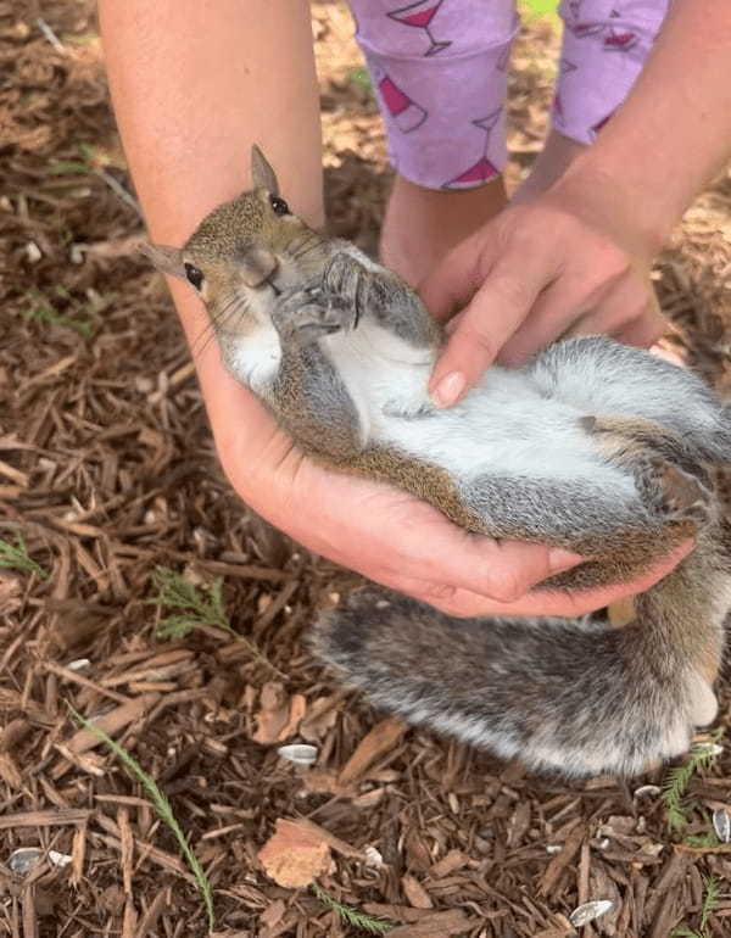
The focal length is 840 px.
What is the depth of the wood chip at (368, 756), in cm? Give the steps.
Endpoints: (399, 720), (340, 784)
True span ≈ 2.9 cm
Span in pixels = √((399 − 340)² + (784 − 720)²) = 87 px
Distance from the camera = focal length × true span / span in pixels = 840 × 2.9 / 87 = 28.0 cm
